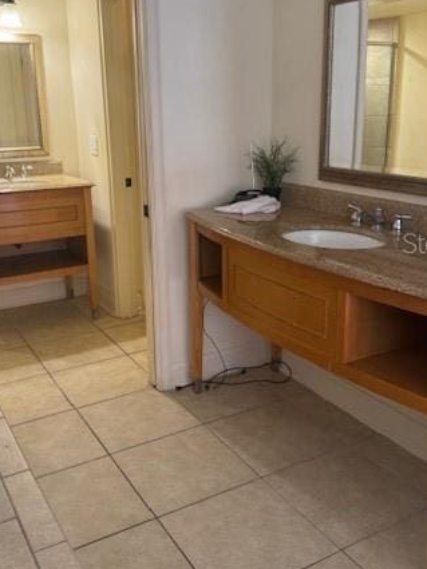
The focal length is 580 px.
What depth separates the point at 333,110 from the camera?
2.38m

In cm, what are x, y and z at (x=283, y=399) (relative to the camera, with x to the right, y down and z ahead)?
(33, 54, 276)

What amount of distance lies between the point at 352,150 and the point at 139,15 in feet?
3.45

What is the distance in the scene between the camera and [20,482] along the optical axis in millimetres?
1368

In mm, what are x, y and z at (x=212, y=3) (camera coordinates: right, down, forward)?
(-6, -1238, 2458)

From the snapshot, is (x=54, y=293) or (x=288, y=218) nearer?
(x=288, y=218)

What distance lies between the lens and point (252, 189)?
2772 millimetres

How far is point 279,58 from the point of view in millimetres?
2634

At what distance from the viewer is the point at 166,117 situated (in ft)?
8.13

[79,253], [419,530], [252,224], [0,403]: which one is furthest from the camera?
[79,253]

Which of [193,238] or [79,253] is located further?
[79,253]

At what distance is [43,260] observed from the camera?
12.4 ft

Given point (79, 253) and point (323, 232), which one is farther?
point (79, 253)

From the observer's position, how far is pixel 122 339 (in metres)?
3.47

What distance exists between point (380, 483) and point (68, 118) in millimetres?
2993

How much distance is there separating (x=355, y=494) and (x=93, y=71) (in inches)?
108

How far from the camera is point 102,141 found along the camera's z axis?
3.51m

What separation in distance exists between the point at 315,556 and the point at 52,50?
3350 millimetres

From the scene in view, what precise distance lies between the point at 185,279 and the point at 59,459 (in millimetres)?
963

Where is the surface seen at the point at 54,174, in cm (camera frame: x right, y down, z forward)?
(-110, -76, 393)

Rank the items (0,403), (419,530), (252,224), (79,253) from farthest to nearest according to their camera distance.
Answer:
(79,253) → (0,403) → (252,224) → (419,530)

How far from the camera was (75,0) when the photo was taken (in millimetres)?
3541

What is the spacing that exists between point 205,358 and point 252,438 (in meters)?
0.56
